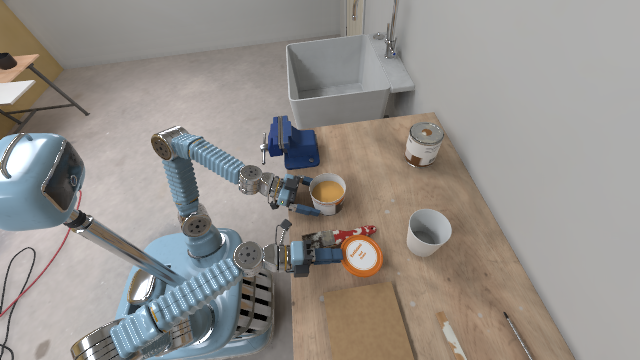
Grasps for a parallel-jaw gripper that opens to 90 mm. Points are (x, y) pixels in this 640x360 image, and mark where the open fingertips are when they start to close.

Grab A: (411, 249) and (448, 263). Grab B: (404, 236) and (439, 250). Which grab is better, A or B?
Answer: B

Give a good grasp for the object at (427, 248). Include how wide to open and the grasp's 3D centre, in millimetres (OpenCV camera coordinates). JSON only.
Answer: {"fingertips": [[404, 237], [439, 252]], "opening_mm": 90, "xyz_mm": [261, 167, 692]}

